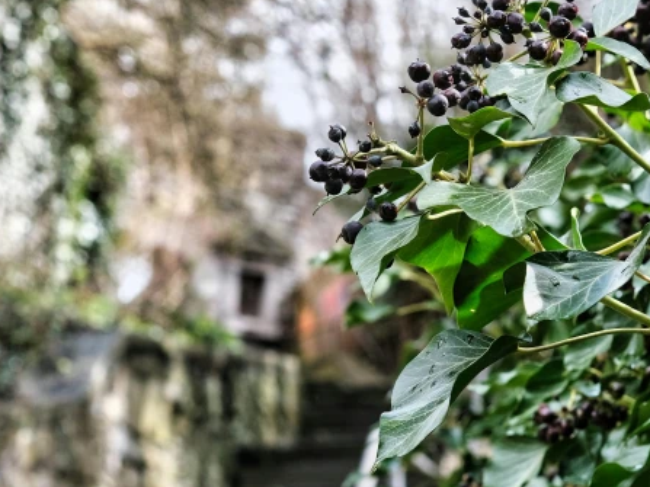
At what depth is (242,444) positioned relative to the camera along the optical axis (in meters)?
5.80

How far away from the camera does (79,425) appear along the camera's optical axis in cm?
427

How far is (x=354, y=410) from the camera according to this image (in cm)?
648

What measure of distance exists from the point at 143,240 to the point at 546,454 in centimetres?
788

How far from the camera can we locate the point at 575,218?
0.61 metres

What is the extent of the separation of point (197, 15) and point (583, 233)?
565cm

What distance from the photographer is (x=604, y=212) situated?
2.99 feet

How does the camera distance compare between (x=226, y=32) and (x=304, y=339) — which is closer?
(x=226, y=32)

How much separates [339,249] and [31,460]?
318 cm

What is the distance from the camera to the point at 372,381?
315 inches

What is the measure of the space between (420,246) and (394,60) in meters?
3.11

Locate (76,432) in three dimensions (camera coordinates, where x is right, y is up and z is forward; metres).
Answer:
(-1.12, -0.85, 4.24)

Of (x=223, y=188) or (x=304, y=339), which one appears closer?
(x=223, y=188)

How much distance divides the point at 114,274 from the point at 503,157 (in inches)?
242

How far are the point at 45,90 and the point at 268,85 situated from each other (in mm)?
1536

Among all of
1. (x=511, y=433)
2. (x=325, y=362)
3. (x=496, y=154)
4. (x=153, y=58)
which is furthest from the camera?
(x=325, y=362)

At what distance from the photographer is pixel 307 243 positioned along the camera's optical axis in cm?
1194

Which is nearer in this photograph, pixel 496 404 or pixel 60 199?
pixel 496 404

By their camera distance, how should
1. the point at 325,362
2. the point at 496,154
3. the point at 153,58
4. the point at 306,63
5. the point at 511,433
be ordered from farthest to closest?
1. the point at 325,362
2. the point at 153,58
3. the point at 306,63
4. the point at 496,154
5. the point at 511,433

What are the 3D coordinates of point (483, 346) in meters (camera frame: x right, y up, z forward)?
(0.09, -0.06, 0.57)

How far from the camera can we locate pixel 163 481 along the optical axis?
5030mm

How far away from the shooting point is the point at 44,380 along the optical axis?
4.33 meters

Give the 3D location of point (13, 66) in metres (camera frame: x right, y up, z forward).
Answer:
(-2.02, 1.15, 6.06)
